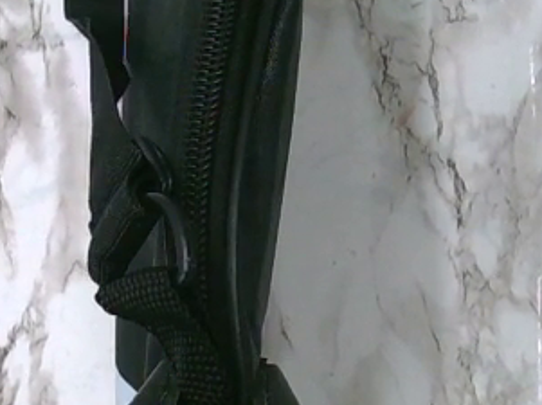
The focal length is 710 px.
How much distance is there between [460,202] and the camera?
0.315 meters

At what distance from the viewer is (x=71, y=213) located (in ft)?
1.151

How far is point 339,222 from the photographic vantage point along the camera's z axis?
0.325m

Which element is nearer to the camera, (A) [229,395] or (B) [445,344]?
(A) [229,395]

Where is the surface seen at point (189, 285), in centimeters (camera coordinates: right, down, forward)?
(-1.5, 1.5, 13.0)

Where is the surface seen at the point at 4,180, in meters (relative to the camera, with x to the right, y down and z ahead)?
(-0.136, -0.011, 0.360)

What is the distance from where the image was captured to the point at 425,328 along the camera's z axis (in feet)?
1.027

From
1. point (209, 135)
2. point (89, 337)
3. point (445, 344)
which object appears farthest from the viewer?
point (89, 337)

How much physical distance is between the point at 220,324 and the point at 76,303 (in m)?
0.237

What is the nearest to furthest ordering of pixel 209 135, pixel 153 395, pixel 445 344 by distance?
1. pixel 153 395
2. pixel 209 135
3. pixel 445 344

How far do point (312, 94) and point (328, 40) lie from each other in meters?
0.025

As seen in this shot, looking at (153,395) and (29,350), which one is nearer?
(153,395)

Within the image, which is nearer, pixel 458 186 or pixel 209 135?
pixel 209 135

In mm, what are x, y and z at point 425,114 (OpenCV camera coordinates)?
(68, -38, 322)

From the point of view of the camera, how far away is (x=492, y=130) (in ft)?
1.036

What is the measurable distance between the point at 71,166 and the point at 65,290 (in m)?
0.062

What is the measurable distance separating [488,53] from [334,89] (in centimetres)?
6.9

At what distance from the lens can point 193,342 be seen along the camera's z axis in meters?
0.128

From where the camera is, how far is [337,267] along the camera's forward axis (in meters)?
0.323

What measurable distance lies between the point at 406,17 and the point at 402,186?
0.246 feet

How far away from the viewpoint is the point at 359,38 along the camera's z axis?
0.331 metres

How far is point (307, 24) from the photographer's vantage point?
33.6cm
